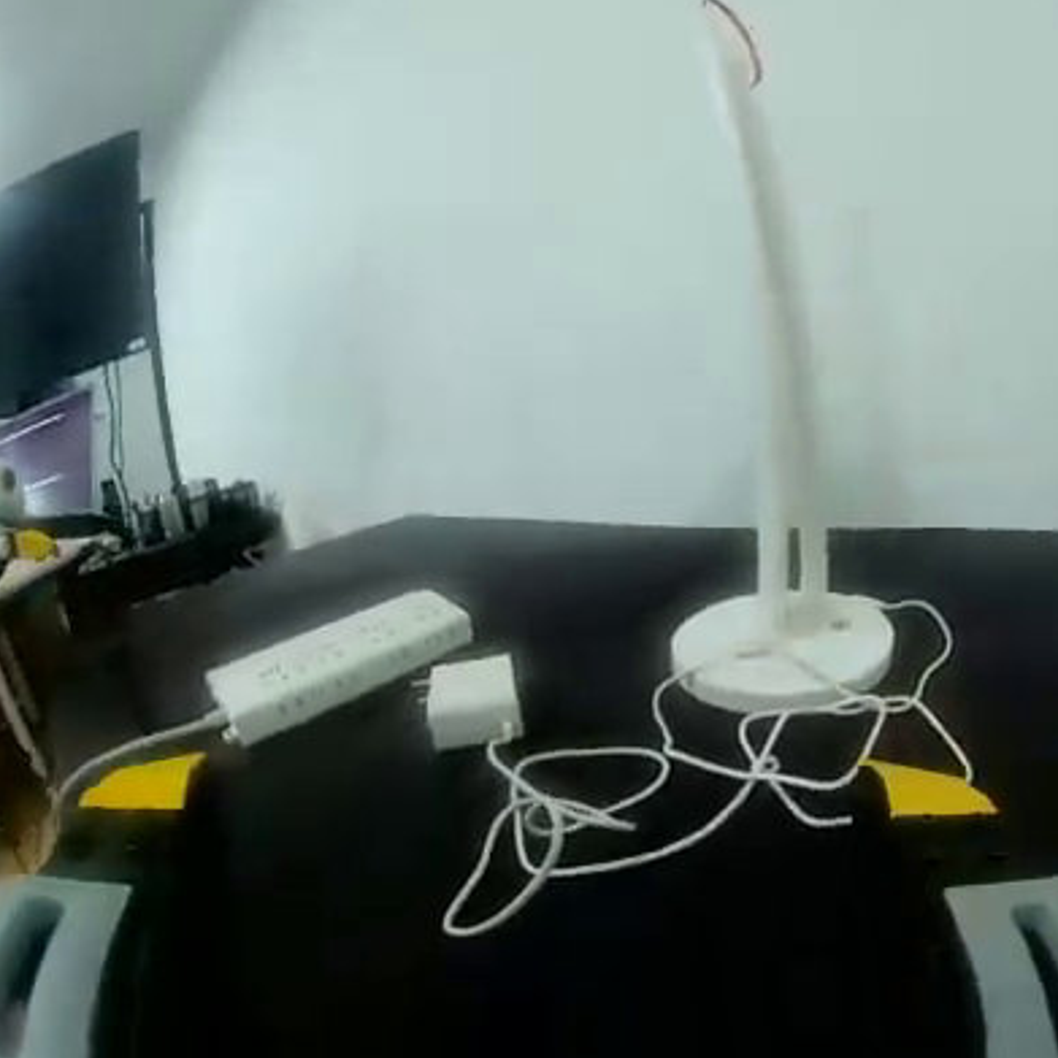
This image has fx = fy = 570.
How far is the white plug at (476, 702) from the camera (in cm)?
31.6
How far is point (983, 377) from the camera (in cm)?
43.3
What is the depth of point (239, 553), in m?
1.456
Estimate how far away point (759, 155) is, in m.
0.277
